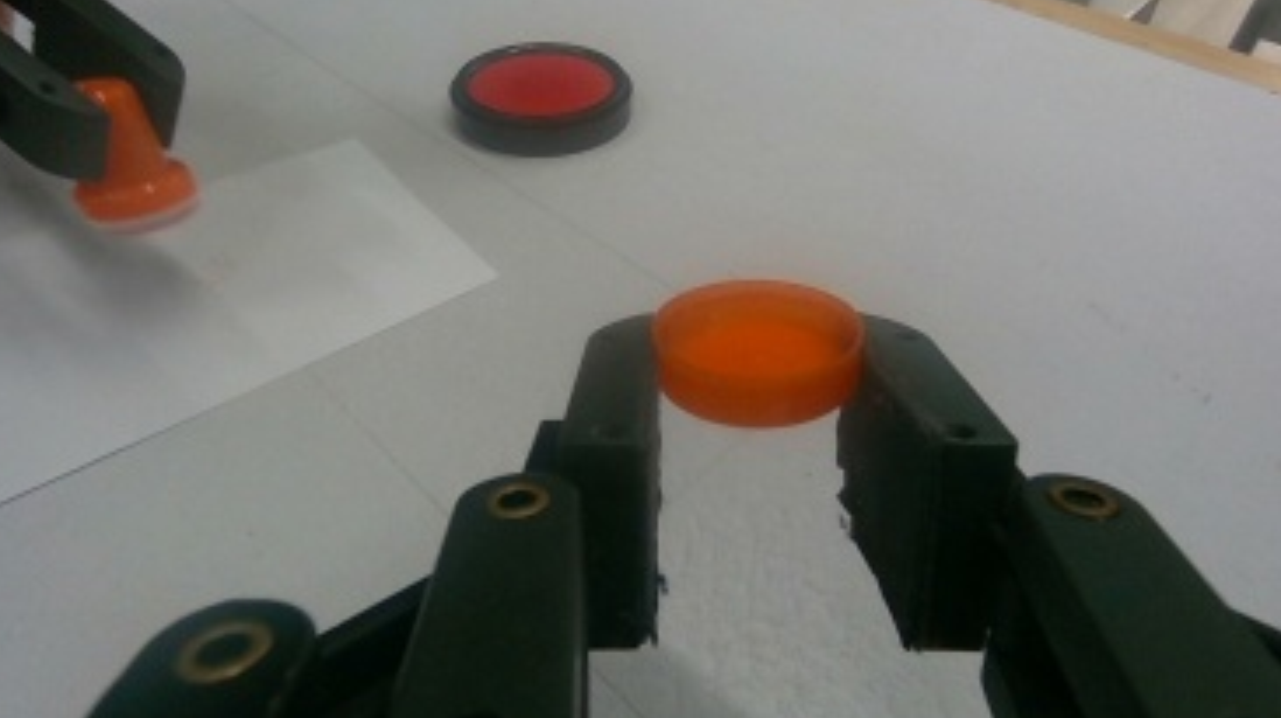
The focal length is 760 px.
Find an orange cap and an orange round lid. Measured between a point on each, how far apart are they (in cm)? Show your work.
Orange cap: pixel (141, 197), depth ≈ 18.3 cm
Orange round lid: pixel (761, 341), depth ≈ 10.8 cm
Offset across the image ≈ 14.6 cm
Depth offset = 18.3 - 10.8 = 7.5 cm
Distance = √(offset across the image² + depth offset²) = √(14.6² + 7.5²) = 16.4 cm
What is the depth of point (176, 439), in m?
0.180
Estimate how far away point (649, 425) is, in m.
0.078
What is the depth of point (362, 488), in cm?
17.3
